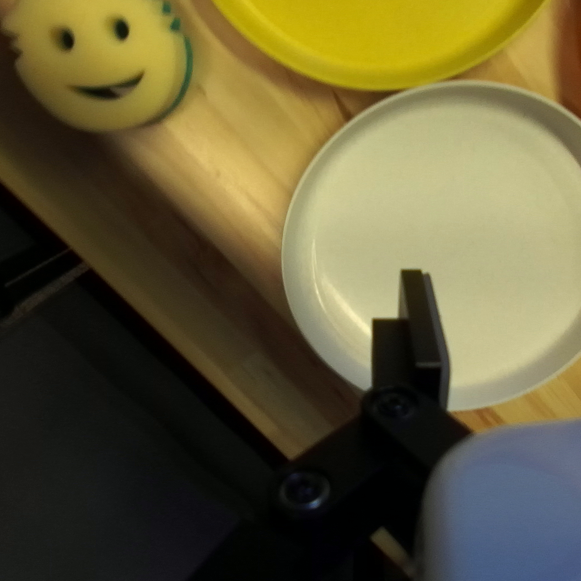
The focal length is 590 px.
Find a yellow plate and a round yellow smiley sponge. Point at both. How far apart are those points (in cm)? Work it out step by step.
Yellow plate: at (381, 38), depth ≈ 38.5 cm
Round yellow smiley sponge: at (98, 38), depth ≈ 35.1 cm
Offset across the image ≈ 17.0 cm
Depth offset = 38.5 - 35.1 = 3.4 cm
Total distance = √(offset across the image² + depth offset²) = √(17.0² + 3.4²) = 17.3 cm
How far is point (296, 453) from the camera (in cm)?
49.8
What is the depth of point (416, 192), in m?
0.422
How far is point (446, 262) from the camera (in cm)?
44.0
